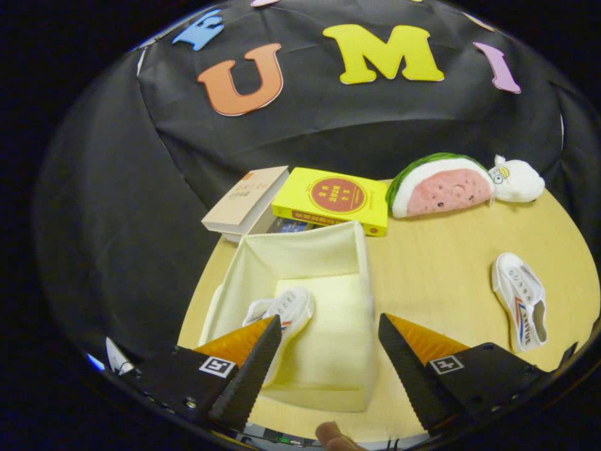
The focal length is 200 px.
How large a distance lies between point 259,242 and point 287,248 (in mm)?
47

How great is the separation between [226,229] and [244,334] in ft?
1.304

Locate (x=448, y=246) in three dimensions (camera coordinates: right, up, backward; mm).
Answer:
(309, -50, -339)

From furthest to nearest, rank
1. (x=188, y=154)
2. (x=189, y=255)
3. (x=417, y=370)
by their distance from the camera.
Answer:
(x=189, y=255) > (x=188, y=154) > (x=417, y=370)

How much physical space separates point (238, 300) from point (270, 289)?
0.106 meters

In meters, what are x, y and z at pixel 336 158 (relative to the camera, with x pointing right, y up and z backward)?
(0.120, 0.272, -0.671)

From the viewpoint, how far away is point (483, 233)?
12.65 inches

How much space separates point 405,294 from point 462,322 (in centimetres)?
12.5

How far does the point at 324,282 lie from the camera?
1.207 feet

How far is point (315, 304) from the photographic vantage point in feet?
1.116

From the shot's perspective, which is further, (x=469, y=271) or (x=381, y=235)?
(x=381, y=235)

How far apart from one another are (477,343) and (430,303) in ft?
0.435

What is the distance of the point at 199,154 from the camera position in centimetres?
73.2

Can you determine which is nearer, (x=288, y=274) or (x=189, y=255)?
(x=288, y=274)

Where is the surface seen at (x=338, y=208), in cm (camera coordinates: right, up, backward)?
(8.2, 4.2, -43.7)

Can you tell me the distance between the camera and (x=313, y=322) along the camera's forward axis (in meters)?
0.313

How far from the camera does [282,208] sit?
45.8cm

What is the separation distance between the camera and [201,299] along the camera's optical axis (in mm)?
424

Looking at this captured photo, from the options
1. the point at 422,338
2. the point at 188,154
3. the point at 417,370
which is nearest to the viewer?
the point at 417,370

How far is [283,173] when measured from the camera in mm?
601

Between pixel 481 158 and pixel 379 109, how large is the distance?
0.472 meters

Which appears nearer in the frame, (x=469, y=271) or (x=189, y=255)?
(x=469, y=271)

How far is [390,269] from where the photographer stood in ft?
1.156
